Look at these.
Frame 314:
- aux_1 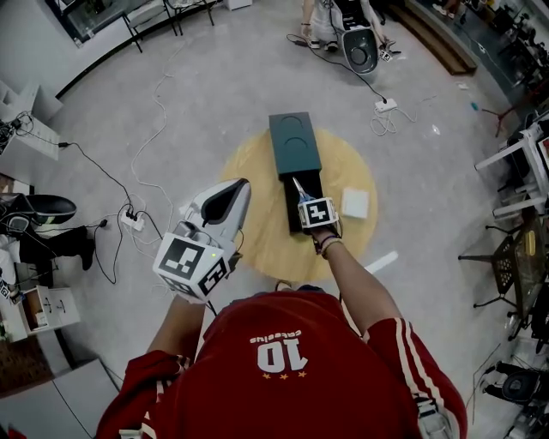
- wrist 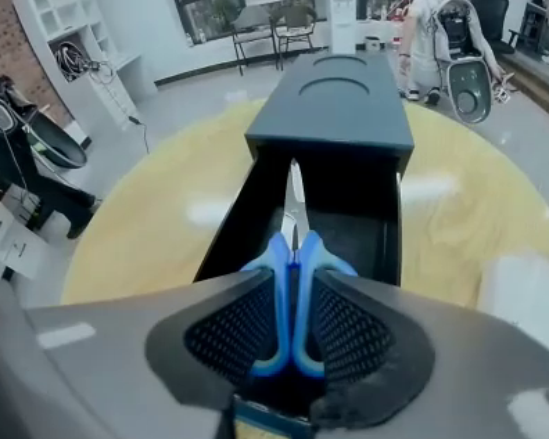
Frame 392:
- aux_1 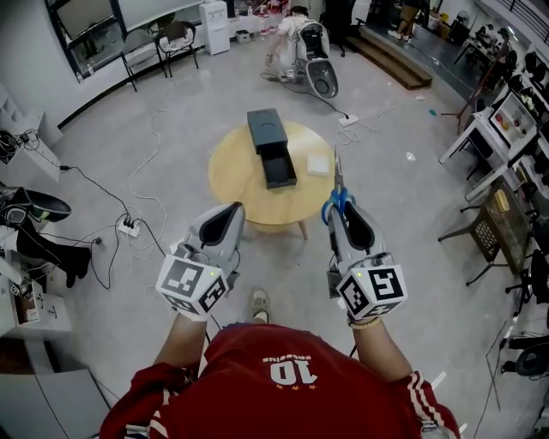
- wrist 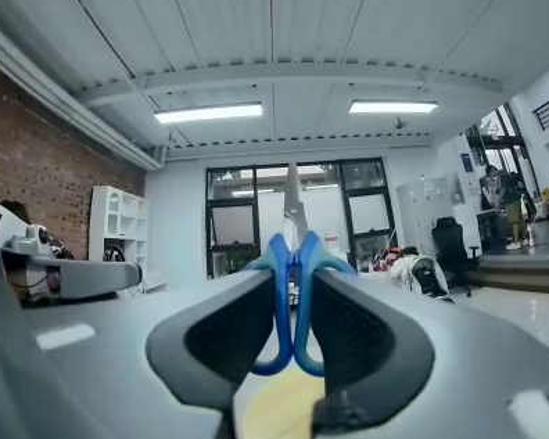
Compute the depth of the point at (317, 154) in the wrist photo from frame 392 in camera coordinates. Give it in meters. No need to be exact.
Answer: 3.64 m
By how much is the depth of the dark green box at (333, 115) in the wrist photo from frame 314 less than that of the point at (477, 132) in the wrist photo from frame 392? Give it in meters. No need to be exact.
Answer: 3.15 m
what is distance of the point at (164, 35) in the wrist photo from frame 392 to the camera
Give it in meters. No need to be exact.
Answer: 1.18 m
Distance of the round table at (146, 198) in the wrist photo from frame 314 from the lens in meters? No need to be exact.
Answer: 0.25 m
